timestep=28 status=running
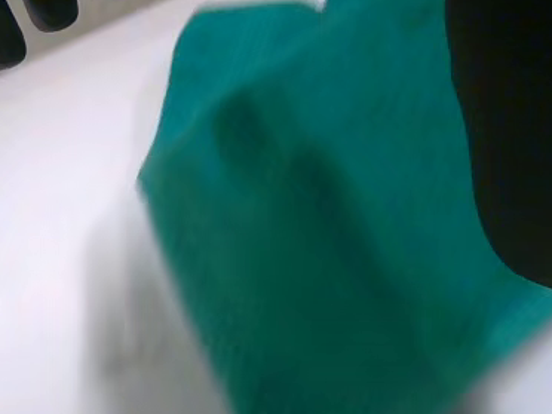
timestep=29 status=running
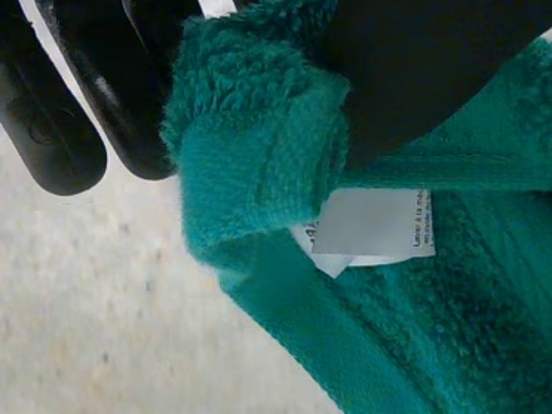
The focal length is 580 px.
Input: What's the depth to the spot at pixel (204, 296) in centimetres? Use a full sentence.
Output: The z-distance from the camera to the spot at pixel (204, 296) is 73.0 cm.
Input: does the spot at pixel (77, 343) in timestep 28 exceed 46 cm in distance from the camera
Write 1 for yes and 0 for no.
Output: 0
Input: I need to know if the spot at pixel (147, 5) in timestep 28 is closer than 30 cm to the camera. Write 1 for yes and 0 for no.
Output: 0
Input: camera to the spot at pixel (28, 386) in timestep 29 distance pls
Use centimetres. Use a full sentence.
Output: The distance from the camera to the spot at pixel (28, 386) in timestep 29 is 70.8 cm.
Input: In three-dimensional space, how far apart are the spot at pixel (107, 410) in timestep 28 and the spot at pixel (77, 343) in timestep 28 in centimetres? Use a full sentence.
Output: Measured in 3D, the distance from the spot at pixel (107, 410) in timestep 28 to the spot at pixel (77, 343) in timestep 28 is 4.3 cm.
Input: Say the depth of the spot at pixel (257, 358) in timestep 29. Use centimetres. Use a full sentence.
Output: The camera depth at the spot at pixel (257, 358) in timestep 29 is 69.9 cm.
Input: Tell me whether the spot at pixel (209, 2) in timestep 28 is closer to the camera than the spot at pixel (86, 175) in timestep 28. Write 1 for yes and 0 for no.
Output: 0
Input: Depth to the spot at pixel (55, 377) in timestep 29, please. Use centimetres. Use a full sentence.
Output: The distance between the lens and the spot at pixel (55, 377) in timestep 29 is 70.9 cm.
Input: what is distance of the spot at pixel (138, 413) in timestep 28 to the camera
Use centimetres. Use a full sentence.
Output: The image puts the spot at pixel (138, 413) in timestep 28 at a depth of 19.2 cm.
